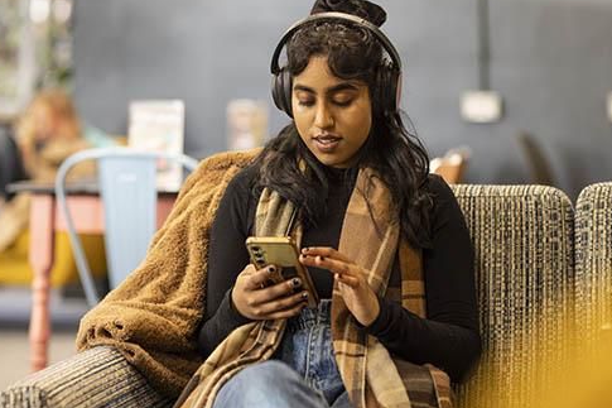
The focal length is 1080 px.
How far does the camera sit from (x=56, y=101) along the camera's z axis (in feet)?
17.0

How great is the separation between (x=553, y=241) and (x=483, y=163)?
338cm

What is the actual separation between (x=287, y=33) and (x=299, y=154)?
200 mm

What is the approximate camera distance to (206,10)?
17.7ft

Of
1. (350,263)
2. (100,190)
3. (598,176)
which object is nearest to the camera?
(350,263)

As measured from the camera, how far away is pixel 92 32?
18.2 feet

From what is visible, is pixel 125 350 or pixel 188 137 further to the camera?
pixel 188 137

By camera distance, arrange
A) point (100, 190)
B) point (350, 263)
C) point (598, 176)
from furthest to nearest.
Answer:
point (598, 176), point (100, 190), point (350, 263)

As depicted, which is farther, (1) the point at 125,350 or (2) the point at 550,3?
(2) the point at 550,3

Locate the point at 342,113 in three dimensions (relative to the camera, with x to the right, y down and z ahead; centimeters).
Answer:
(5, -13, 159)

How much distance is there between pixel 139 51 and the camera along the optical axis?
18.0 feet

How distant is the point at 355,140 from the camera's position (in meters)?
1.61

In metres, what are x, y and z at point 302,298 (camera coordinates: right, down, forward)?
(-0.01, 0.13, 1.50)

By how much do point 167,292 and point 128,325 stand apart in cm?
14

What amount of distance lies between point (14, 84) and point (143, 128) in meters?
3.29

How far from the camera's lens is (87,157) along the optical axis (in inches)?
122

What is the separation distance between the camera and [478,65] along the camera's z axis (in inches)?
199

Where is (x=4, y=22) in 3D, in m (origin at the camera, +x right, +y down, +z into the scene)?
(-2.05, -1.23, 7.36)

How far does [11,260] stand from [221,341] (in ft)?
13.6

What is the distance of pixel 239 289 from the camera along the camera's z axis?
1497 mm

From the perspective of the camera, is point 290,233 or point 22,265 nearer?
point 290,233

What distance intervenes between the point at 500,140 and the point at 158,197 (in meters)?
2.27

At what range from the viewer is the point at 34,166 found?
5.42 meters
